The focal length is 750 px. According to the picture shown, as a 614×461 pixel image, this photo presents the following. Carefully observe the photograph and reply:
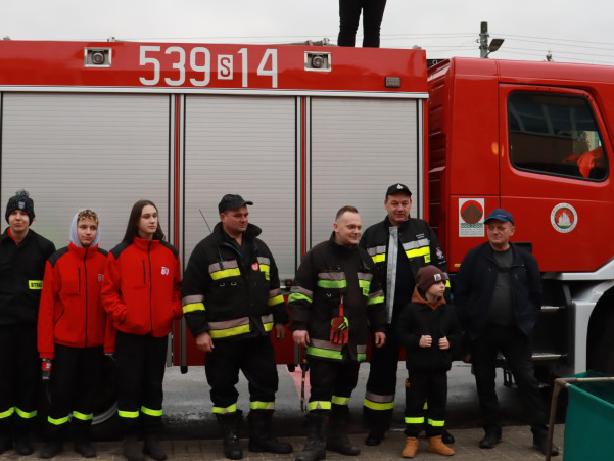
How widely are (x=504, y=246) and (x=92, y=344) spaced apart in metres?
3.00

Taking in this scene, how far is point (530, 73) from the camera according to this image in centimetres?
604

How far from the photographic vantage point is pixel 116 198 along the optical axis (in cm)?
561

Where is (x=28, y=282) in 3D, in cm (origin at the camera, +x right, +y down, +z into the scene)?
(-193, 36, 514)

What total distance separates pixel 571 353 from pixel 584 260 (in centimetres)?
74

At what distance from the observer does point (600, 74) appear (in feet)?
20.3

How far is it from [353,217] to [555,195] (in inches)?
73.0

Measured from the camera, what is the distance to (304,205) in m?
5.80

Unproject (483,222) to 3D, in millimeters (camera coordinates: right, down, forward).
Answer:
(1382, -67, 5905)

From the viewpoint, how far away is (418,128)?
5915 millimetres

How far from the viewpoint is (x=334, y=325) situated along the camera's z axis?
201 inches

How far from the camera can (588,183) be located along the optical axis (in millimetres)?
6029

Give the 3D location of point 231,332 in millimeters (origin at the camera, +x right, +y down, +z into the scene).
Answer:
(-512, 688, 5075)

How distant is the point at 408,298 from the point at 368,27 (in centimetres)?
299

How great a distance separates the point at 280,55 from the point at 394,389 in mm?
2693

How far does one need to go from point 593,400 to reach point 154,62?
382 centimetres

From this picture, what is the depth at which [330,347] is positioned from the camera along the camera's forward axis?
5145 mm

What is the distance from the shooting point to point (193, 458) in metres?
5.21
